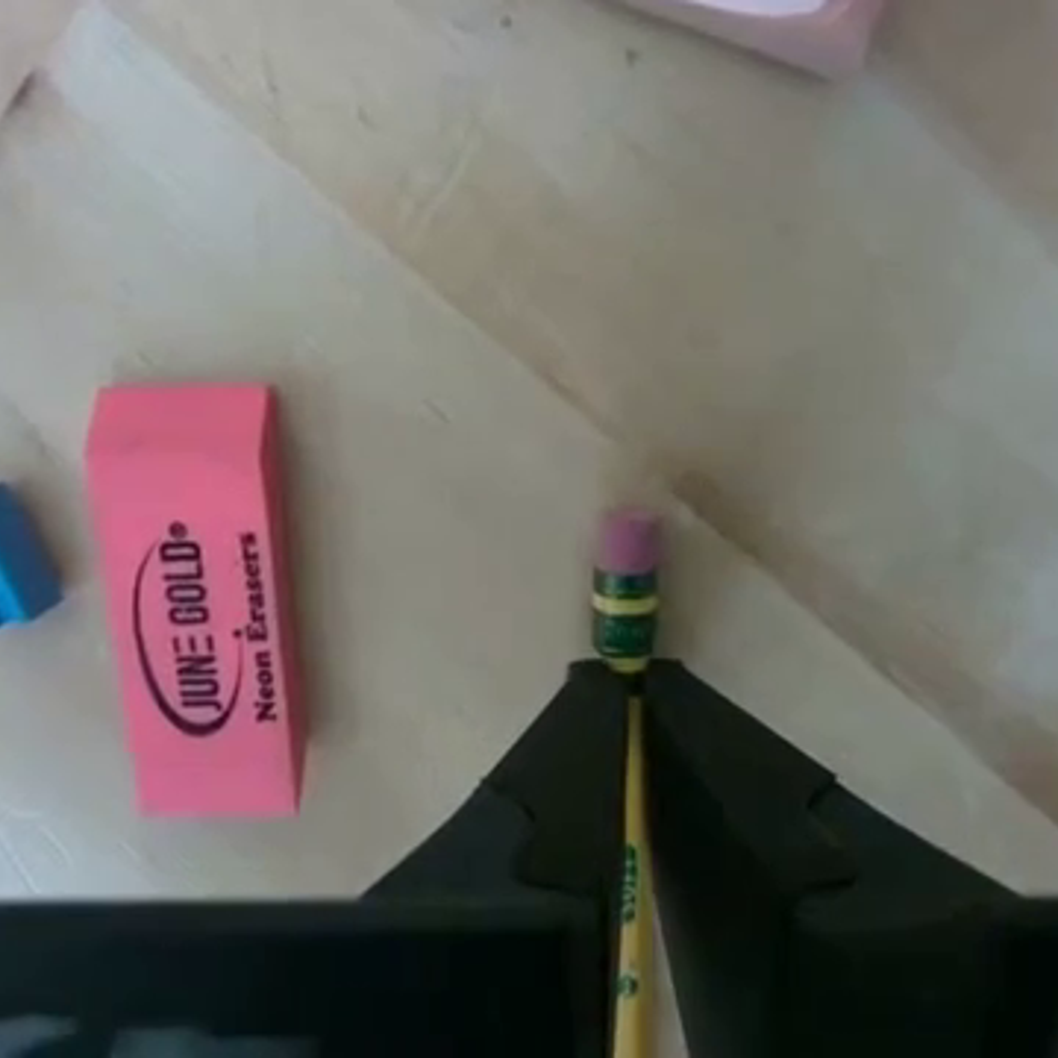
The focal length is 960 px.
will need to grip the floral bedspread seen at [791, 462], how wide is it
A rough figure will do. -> not visible
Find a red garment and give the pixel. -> no red garment in view
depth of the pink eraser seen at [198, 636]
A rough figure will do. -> approximately 105 millimeters
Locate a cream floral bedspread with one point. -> no cream floral bedspread visible
